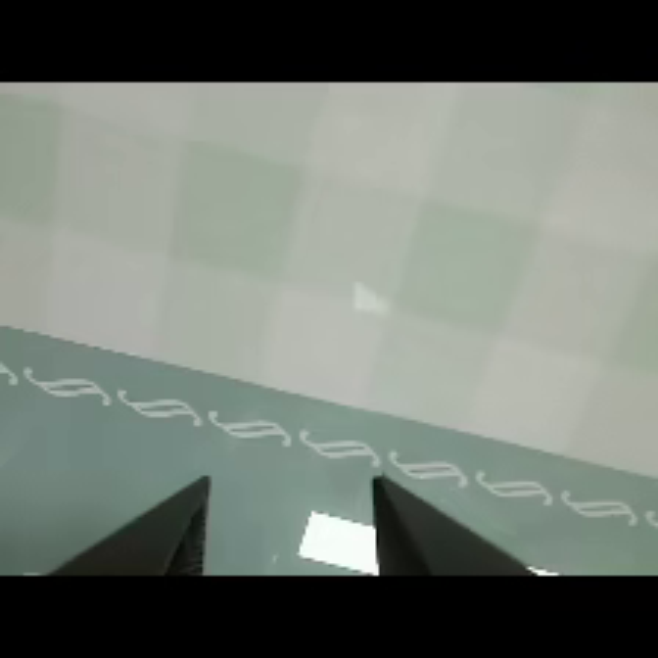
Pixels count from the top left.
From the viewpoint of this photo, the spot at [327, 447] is twenty-six centimetres away.
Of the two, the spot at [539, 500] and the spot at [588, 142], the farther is the spot at [539, 500].
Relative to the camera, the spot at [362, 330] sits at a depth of twenty-four centimetres.
